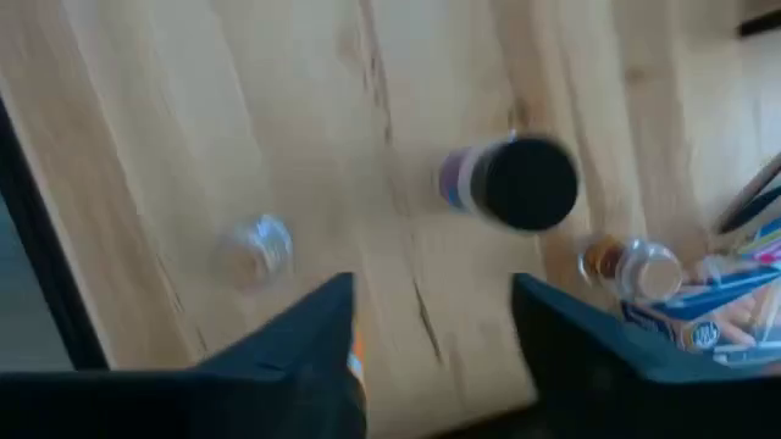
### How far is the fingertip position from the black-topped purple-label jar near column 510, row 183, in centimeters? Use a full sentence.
The black-topped purple-label jar near column 510, row 183 sits 8.4 cm from the gripper's fingertips.

